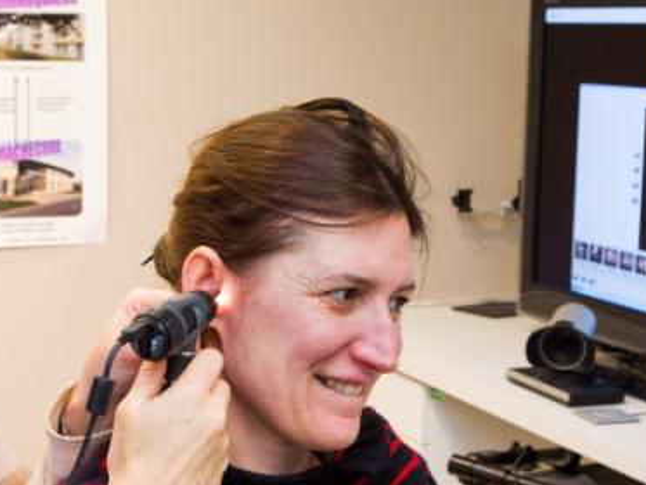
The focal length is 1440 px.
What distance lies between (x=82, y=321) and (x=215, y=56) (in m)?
0.62

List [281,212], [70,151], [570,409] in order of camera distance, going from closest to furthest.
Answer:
1. [281,212]
2. [570,409]
3. [70,151]

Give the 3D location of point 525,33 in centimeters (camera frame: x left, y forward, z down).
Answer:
(-46, 333, -48)

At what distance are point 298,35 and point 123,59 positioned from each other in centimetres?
39

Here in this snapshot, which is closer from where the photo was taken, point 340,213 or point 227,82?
point 340,213

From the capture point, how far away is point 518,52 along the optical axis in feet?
10.9

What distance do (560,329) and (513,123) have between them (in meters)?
0.87

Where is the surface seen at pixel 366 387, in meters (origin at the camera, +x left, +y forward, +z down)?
(-0.04, 1.48, 0.15)

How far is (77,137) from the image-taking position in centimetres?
290

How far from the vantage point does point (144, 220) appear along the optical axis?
3.00 meters

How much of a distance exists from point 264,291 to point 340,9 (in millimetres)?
1775

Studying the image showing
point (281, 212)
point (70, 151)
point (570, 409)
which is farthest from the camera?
point (70, 151)

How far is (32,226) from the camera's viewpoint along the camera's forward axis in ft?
9.48

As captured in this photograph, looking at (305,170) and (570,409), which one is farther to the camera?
(570,409)

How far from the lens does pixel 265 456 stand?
59.0 inches

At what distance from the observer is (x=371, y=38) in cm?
317

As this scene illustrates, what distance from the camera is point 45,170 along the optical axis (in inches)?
114

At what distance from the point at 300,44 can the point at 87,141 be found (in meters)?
0.52

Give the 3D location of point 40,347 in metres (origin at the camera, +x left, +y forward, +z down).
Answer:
(0.58, 2.93, 0.22)

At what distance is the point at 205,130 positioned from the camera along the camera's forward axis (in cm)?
303

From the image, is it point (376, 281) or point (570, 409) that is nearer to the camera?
point (376, 281)

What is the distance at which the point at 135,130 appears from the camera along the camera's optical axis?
9.73 feet

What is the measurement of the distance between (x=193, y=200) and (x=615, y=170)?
4.41 ft
